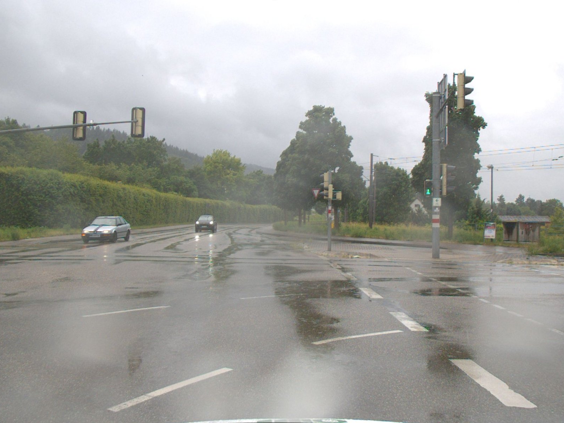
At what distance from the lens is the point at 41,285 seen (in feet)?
38.8

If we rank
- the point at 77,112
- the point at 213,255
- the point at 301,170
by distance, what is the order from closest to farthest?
1. the point at 213,255
2. the point at 77,112
3. the point at 301,170

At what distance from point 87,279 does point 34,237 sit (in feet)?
69.5

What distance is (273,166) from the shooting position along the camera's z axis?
54207mm

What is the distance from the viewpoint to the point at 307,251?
2376cm

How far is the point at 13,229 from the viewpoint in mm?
33217

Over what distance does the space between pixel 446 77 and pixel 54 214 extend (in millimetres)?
28646

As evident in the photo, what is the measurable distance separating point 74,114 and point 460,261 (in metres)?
18.6

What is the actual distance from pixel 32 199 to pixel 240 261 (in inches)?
974

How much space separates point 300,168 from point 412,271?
1093 inches

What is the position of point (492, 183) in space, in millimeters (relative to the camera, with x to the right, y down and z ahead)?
(12491, -1567, 33937)

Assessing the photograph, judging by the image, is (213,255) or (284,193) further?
(284,193)

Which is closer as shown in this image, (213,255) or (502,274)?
(502,274)

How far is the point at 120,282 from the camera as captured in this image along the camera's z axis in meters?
12.4

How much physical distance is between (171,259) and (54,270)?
4.64m

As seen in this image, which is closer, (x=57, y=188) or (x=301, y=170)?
(x=57, y=188)

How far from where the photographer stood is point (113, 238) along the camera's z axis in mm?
30527

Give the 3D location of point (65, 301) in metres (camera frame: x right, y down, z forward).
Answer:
(-3.74, 1.48, 9.75)

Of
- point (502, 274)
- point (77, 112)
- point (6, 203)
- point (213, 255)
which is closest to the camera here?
point (502, 274)

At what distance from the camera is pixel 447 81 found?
21.7 m

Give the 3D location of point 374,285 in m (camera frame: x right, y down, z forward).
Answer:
(1.98, 1.52, 12.24)

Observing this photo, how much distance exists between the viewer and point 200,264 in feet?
55.4

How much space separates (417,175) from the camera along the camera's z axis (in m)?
36.2
